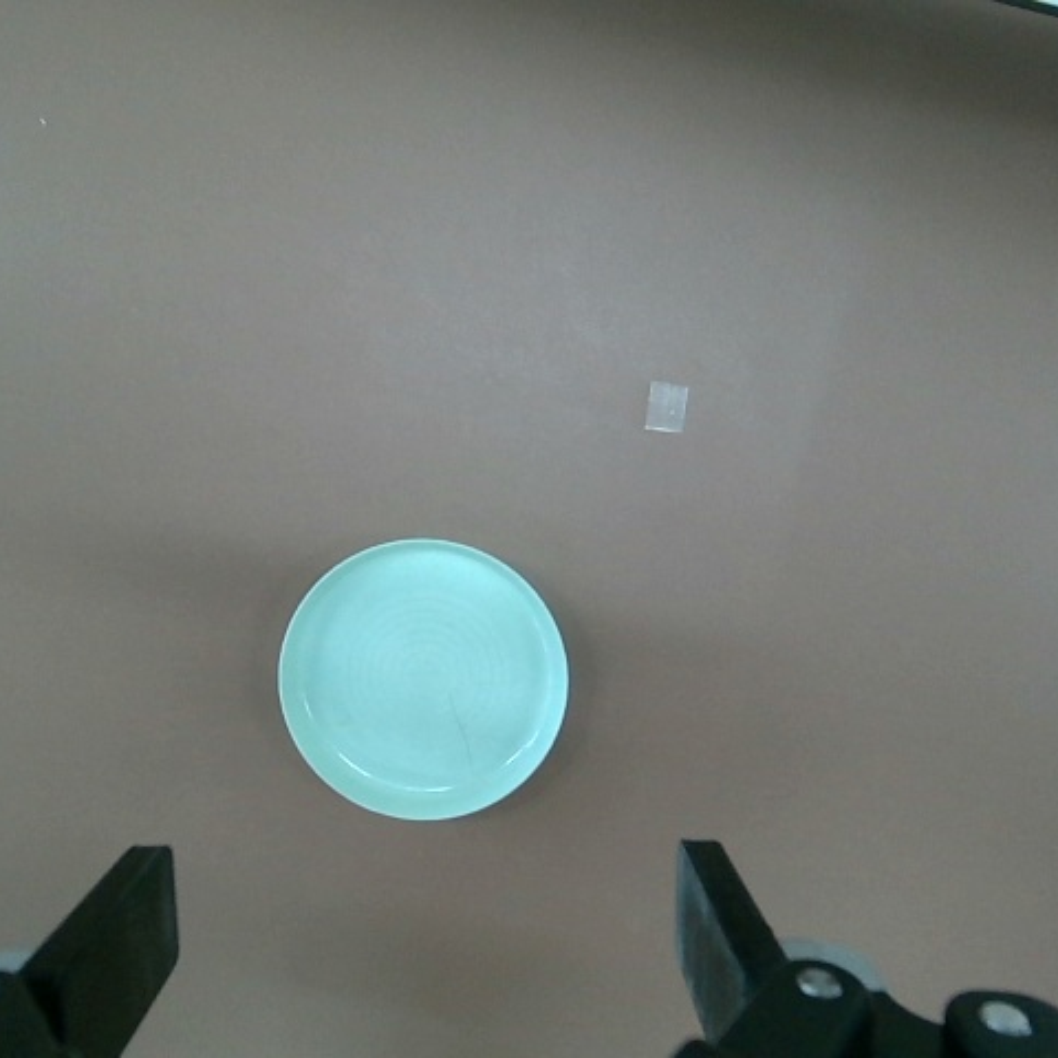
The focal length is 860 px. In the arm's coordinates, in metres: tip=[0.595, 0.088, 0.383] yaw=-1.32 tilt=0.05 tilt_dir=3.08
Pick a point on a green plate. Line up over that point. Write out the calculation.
Green plate: at (424, 682)
Going straight down, the gripper lands at: (475, 553)
Gap right in the image ≈ -0.035 m
Gap up in the image ≈ -0.086 m
Image right, in the arm's axes = (cos(yaw), sin(yaw)) = (cos(-1.32), sin(-1.32)) = (0.248, -0.969)
Image up, in the arm's axes = (-sin(yaw), cos(yaw)) = (0.969, 0.248)
Move = gap right × image right + gap up × image up = -0.035 × (0.248, -0.969) + (-0.086) × (0.969, 0.248) = (-0.092, 0.013) m
Goal = tip + move = (0.595, 0.088) + (-0.092, 0.013) = (0.503, 0.101) m
Length of the move = √((-0.092)² + 0.013²) = 0.093 m
Lined up before the move (within 0.02 m)? 0.093 ≥ 0.02, so no
